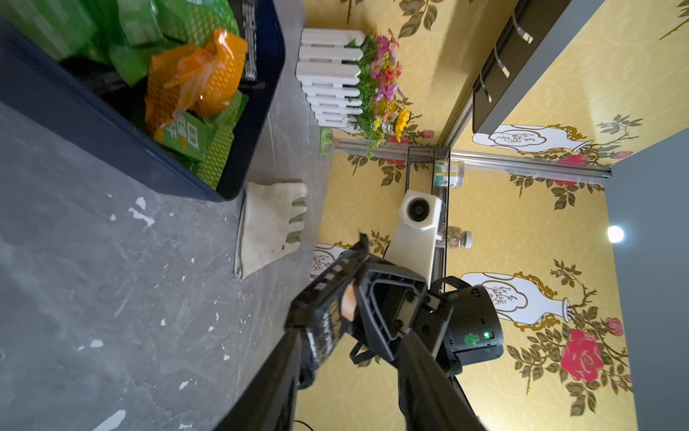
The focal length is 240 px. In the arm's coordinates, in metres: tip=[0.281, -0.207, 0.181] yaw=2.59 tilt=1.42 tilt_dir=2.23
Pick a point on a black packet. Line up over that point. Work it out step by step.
Black packet: at (327, 320)
Going straight down, the gripper lands: left of the image
Gap right in the image ≈ 0.013 m
Gap up in the image ≈ -0.017 m
Image right, in the arm's axes = (cos(yaw), sin(yaw)) = (cos(2.59), sin(2.59)) = (-0.852, 0.524)
Image up, in the arm's axes = (-sin(yaw), cos(yaw)) = (-0.524, -0.852)
Move = gap right × image right + gap up × image up = 0.013 × (-0.852, 0.524) + (-0.017) × (-0.524, -0.852) = (-0.002, 0.021) m
Target = tip + move = (0.281, -0.207) + (-0.002, 0.021) = (0.279, -0.186) m
Distance to move = √((-0.002)² + 0.021²) = 0.021 m
Lined up already (within 0.02 m)? 0.021 ≥ 0.02, so no
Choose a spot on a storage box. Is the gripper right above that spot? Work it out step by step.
Storage box: at (112, 131)
Going straight down, the gripper lands: left of the image
Gap right in the image ≈ 0.059 m
Gap up in the image ≈ 0.042 m
Image right, in the arm's axes = (cos(yaw), sin(yaw)) = (cos(2.59), sin(2.59)) = (-0.852, 0.524)
Image up, in the arm's axes = (-sin(yaw), cos(yaw)) = (-0.524, -0.852)
Move = gap right × image right + gap up × image up = 0.059 × (-0.852, 0.524) + 0.042 × (-0.524, -0.852) = (-0.072, -0.005) m
Target = tip + move = (0.281, -0.207) + (-0.072, -0.005) = (0.209, -0.212) m
Distance to move = √((-0.072)² + (-0.005)²) = 0.072 m
Lined up (within 0.02 m)? 0.072 ≥ 0.02, so no
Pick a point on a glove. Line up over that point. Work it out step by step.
Glove: at (268, 231)
Going straight down, the gripper lands: left of the image
Gap right in the image ≈ 0.194 m
Gap up in the image ≈ -0.214 m
Image right, in the arm's axes = (cos(yaw), sin(yaw)) = (cos(2.59), sin(2.59)) = (-0.852, 0.524)
Image up, in the arm's axes = (-sin(yaw), cos(yaw)) = (-0.524, -0.852)
Move = gap right × image right + gap up × image up = 0.194 × (-0.852, 0.524) + (-0.214) × (-0.524, -0.852) = (-0.053, 0.284) m
Target = tip + move = (0.281, -0.207) + (-0.053, 0.284) = (0.228, 0.077) m
Distance to move = √((-0.053)² + 0.284²) = 0.289 m
Lined up already (within 0.02 m)? 0.289 ≥ 0.02, so no
